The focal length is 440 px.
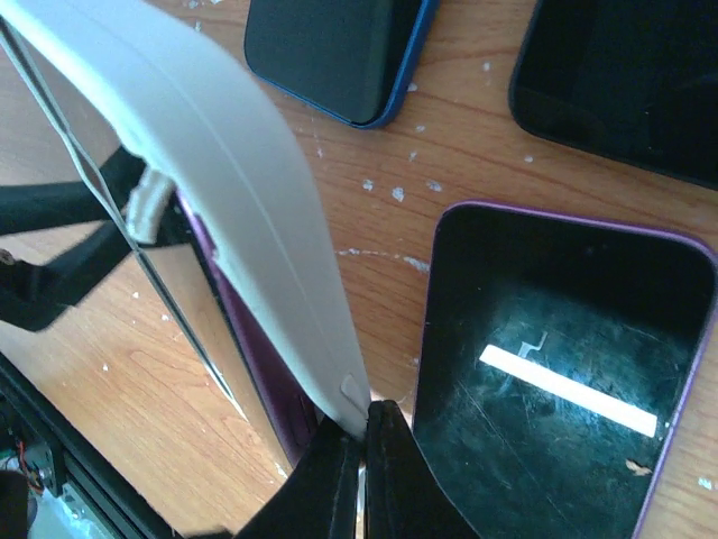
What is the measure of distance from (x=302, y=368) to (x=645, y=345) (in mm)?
87

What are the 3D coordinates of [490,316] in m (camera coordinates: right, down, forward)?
(0.039, 0.014, 0.130)

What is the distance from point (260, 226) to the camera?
6.6cm

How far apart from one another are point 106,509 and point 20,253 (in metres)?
0.235

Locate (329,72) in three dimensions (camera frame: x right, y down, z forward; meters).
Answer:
(-0.010, -0.064, 0.145)

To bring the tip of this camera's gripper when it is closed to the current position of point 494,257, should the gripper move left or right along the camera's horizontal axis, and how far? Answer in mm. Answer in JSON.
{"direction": "right", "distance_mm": 37}

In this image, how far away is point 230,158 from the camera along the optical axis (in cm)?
6.4

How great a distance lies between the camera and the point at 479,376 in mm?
136

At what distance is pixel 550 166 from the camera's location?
119 millimetres

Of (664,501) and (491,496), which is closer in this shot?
(664,501)

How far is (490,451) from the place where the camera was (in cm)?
14.0

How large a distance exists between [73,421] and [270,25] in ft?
1.294

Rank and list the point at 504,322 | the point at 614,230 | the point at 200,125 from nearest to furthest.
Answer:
the point at 200,125 → the point at 614,230 → the point at 504,322

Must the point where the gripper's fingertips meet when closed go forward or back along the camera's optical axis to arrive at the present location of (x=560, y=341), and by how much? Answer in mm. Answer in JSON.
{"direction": "forward", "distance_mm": 24}

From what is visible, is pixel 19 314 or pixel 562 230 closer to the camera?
pixel 562 230

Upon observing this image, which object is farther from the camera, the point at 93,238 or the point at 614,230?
the point at 93,238

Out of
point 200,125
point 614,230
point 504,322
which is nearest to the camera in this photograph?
point 200,125

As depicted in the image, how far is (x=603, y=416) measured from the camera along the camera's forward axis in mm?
117

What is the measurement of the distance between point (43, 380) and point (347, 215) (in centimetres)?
40.6

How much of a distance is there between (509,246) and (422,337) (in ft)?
0.162

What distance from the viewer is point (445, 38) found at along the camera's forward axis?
0.128 meters

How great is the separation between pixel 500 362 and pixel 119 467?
1.139 ft

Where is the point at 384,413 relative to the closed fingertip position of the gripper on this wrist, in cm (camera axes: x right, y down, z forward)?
(0.4, -0.4, -0.9)

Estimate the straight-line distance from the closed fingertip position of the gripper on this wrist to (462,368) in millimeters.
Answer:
54

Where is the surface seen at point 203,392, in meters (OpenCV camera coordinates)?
(-0.088, 0.071, 0.249)

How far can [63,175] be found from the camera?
11.43 inches

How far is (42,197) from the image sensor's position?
115 mm
